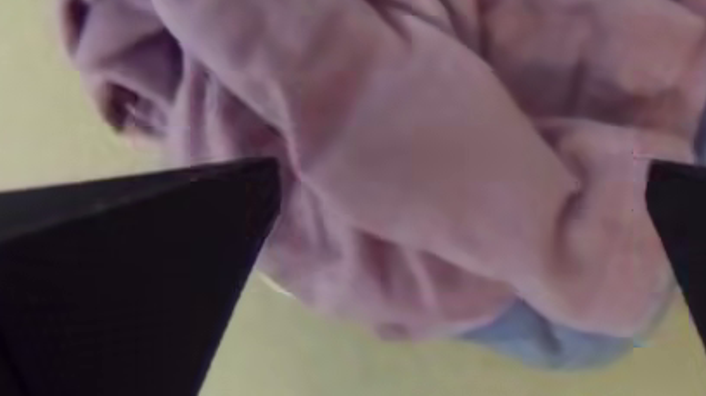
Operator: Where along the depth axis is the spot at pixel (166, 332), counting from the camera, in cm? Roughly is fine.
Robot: Around 8cm.
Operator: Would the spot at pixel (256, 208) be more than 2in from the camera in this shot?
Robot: yep
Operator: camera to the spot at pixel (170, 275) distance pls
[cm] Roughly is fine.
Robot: Approximately 8cm.
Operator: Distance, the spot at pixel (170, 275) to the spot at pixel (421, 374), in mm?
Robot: roughly 206mm
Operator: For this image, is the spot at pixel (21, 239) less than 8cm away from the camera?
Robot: yep
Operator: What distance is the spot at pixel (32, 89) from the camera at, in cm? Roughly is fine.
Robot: About 33cm.
